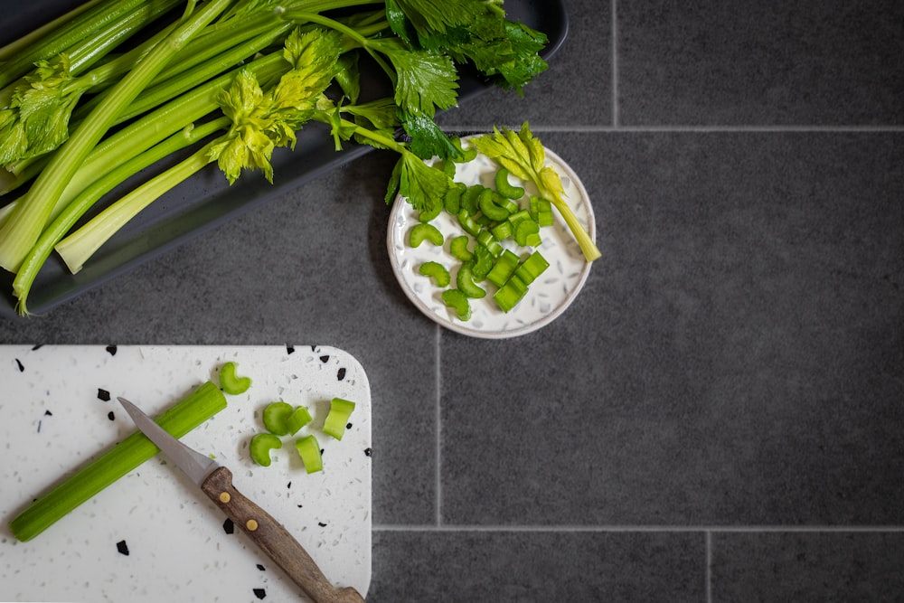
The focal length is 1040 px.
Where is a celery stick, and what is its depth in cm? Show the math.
Location: (116, 463)
Edge pixels: (13, 533), (221, 392)
Size in pixels = √((221 - 13)² + (533 - 392)²) = 251 px
Actual size ≈ 15.4 cm
Depth = focal length · actual size / size in pixels = 1040 · 15.4 / 251 = 63.8 cm
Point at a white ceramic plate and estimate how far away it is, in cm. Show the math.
Location: (484, 307)
Edge pixels: (394, 271), (595, 239)
Size in pixels = √((595 - 394)² + (271 - 239)²) = 204 px
Actual size ≈ 12.9 cm
Depth = focal length · actual size / size in pixels = 1040 · 12.9 / 204 = 65.8 cm
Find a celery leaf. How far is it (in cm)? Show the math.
Location: (421, 78)
Edge pixels: (375, 40), (454, 106)
Size in pixels = √((454 - 375)² + (106 - 40)²) = 103 px
Actual size ≈ 6.0 cm
Depth = focal length · actual size / size in pixels = 1040 · 6.0 / 103 = 60.6 cm
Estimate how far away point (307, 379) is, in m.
0.66
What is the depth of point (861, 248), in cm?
68.8
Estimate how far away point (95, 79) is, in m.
0.61
